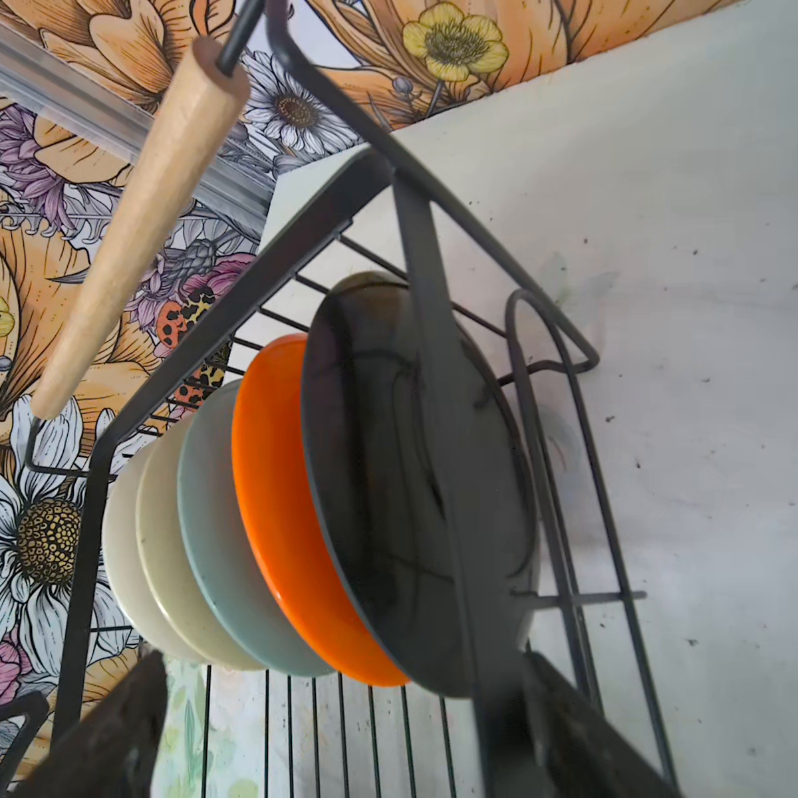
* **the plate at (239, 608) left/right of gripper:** left
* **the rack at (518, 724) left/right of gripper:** right
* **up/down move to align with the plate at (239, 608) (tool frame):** down 52 millimeters
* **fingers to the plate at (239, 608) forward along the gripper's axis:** 65 millimeters
